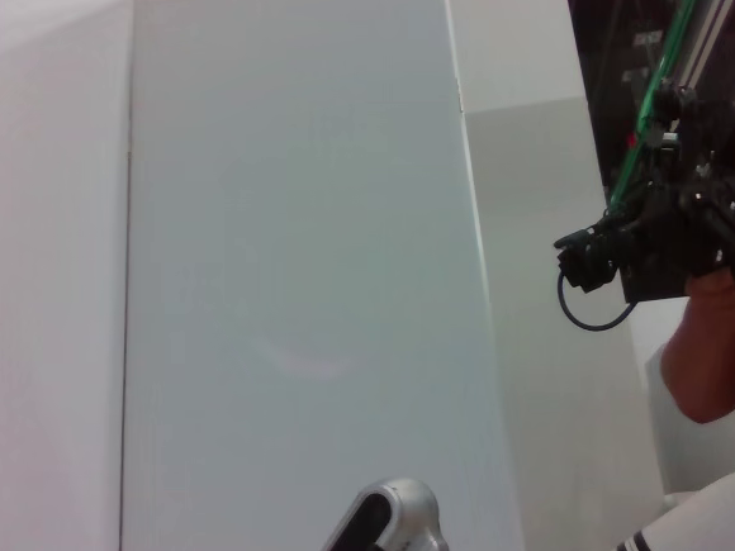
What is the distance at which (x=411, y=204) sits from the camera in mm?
789

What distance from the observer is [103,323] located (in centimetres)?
76.4

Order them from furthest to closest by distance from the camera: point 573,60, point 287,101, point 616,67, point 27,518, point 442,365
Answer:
point 616,67, point 573,60, point 287,101, point 442,365, point 27,518

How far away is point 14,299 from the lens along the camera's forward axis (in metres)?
0.632

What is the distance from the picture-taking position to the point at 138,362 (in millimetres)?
781

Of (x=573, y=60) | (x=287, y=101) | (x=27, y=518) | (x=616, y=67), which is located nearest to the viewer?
(x=27, y=518)

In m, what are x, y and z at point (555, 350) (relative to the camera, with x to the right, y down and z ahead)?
(0.442, 0.176, 1.824)

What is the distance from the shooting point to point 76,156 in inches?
30.46

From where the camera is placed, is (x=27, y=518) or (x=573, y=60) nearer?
(x=27, y=518)

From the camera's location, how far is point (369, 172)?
2.658ft

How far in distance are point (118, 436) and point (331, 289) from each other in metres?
0.253

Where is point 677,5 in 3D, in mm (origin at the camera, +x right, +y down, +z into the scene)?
(2038, -1779, 5182)

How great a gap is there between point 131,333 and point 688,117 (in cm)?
87.5

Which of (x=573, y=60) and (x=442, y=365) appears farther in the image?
(x=573, y=60)

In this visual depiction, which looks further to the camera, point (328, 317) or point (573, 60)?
point (573, 60)

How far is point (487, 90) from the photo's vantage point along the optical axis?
2094 mm

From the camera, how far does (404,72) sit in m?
0.849

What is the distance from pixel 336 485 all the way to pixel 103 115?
1.540 feet

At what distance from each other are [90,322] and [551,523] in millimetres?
1267

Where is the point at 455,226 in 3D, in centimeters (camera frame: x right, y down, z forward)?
(8.8, -4.9, 77.2)

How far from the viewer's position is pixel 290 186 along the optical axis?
0.821m

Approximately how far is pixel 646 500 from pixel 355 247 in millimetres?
1202

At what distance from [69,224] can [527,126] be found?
151.5 centimetres
